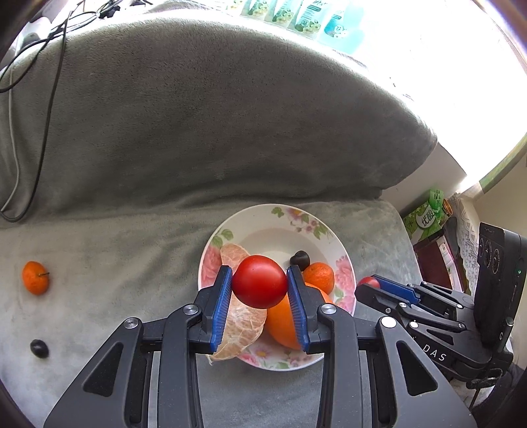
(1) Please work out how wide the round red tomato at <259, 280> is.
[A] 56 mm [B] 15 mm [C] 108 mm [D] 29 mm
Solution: [D]
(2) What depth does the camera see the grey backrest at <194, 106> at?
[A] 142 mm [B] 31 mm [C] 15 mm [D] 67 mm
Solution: [A]
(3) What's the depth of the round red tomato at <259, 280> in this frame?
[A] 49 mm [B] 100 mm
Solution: [B]
